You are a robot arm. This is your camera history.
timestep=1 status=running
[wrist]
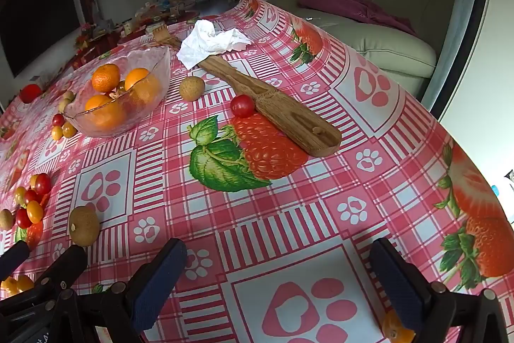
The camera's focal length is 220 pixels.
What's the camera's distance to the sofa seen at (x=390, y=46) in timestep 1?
Roughly 45.5 centimetres.
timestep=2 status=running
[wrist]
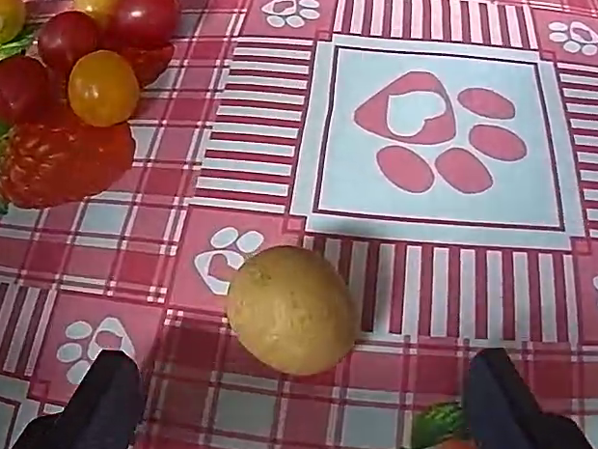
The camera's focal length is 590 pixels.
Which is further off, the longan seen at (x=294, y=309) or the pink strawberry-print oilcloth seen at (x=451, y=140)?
The pink strawberry-print oilcloth.
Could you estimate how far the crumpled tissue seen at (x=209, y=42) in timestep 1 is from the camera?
Roughly 22.3 centimetres.
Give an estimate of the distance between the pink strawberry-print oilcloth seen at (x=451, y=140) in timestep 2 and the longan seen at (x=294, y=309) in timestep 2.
Roughly 7.3 centimetres.
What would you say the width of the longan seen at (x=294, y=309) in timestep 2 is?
Roughly 2.8 centimetres.
